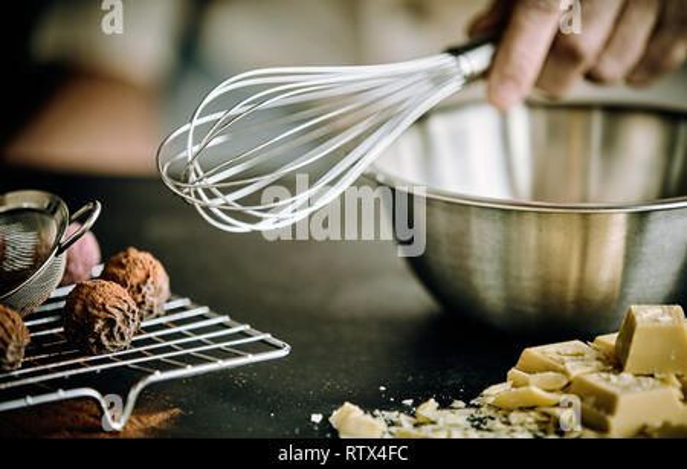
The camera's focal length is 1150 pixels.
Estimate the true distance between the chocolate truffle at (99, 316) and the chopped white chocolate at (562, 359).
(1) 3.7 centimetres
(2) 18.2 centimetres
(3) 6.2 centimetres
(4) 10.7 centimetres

2

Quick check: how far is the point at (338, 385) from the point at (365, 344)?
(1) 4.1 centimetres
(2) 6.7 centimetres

1

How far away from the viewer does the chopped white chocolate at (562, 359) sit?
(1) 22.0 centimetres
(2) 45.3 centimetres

2

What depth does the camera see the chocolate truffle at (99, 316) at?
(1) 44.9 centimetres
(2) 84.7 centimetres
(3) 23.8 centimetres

1

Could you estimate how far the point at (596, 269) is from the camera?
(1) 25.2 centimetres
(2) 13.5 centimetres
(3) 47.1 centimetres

3

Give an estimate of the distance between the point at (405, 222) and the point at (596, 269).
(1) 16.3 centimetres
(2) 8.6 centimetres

2

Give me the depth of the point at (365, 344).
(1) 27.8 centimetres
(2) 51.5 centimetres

2

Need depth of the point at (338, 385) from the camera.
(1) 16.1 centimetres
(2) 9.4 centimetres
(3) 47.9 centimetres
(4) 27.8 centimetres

3

